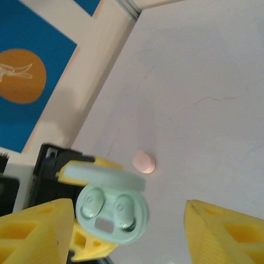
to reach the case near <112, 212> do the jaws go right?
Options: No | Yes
No
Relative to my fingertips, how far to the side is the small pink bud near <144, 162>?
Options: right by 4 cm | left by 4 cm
right by 4 cm
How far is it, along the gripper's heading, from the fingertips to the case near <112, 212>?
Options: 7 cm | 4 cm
4 cm
